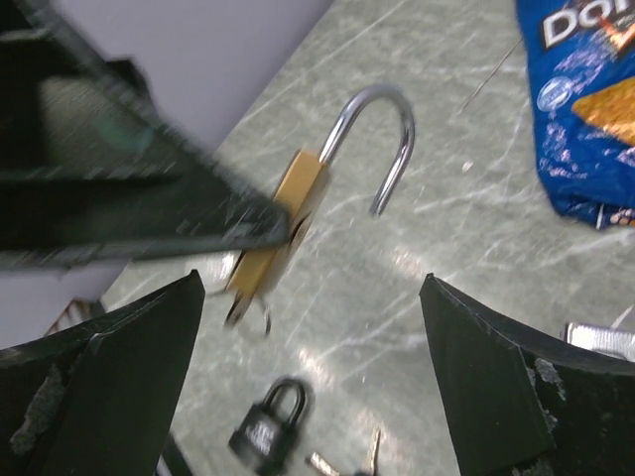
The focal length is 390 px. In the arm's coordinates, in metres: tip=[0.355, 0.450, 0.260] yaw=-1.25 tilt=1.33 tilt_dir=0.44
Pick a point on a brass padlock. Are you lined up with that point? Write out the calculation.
Brass padlock: at (259, 270)
Spot straight below the gripper: (310, 284)
Error right in the image ≈ 0.000 m
Error up in the image ≈ -0.004 m
Image right, in the arm's axes = (cos(yaw), sin(yaw)) = (cos(-1.25), sin(-1.25)) = (0.315, -0.949)
Image up, in the arm's axes = (-sin(yaw), cos(yaw)) = (0.949, 0.315)
Move = error right × image right + error up × image up = 0.000 × (0.315, -0.949) + (-0.004) × (0.949, 0.315) = (-0.004, -0.001) m
Target = tip + move = (0.355, 0.450) + (-0.004, -0.001) = (0.351, 0.449) m
Distance to move = √((-0.004)² + (-0.001)²) = 0.004 m
Lined up (within 0.02 m)? 0.004 < 0.02, so yes
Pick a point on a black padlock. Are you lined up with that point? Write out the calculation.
Black padlock: at (263, 441)
Spot straight below the gripper: (310, 284)
Error right in the image ≈ -0.168 m
Error up in the image ≈ -0.071 m
Image right, in the arm's axes = (cos(yaw), sin(yaw)) = (cos(-1.25), sin(-1.25)) = (0.315, -0.949)
Image up, in the arm's axes = (-sin(yaw), cos(yaw)) = (0.949, 0.315)
Move = error right × image right + error up × image up = -0.168 × (0.315, -0.949) + (-0.071) × (0.949, 0.315) = (-0.120, 0.137) m
Target = tip + move = (0.355, 0.450) + (-0.120, 0.137) = (0.235, 0.587) m
Distance to move = √((-0.120)² + 0.137²) = 0.182 m
Lined up (within 0.02 m)? 0.182 ≥ 0.02, so no
